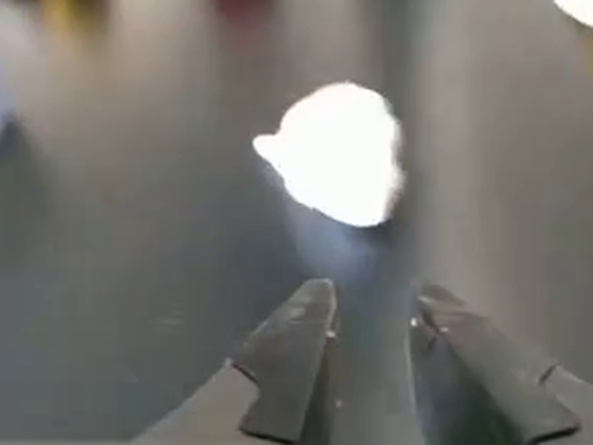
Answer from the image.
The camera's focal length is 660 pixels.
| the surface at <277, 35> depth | 40.8cm |
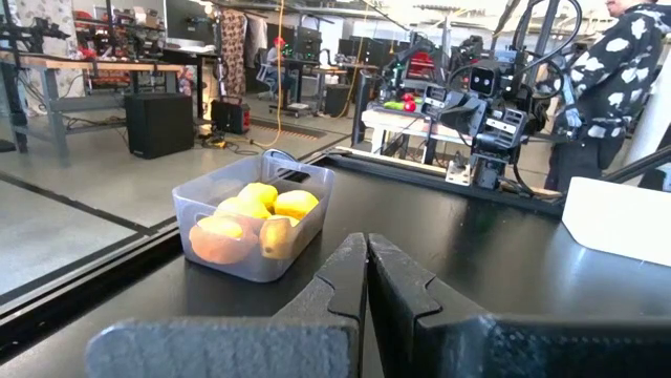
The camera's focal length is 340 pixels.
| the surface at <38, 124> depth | 313.8cm |
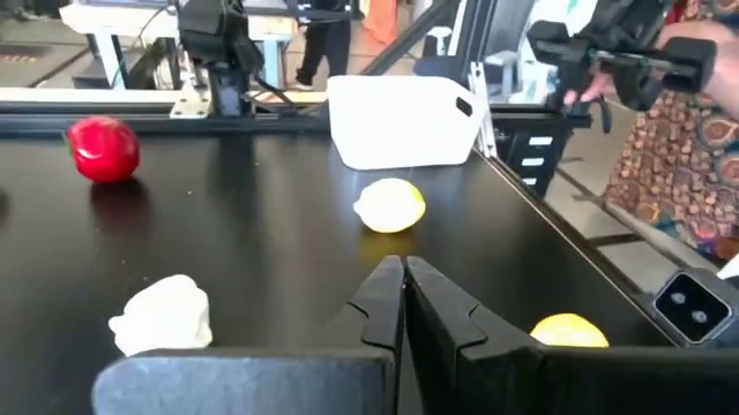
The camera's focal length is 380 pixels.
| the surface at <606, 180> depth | 238.6cm |
